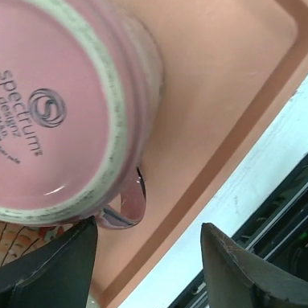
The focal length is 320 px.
- the pink mug at <23, 109> depth (from camera): 0.103 metres
- camera depth of the tray at <240, 92>: 0.201 metres
- sideways alignment to the tray at <240, 92>: Right: 0.056 metres
- the pink mug at <23, 109> horizontal side vs hand: Left
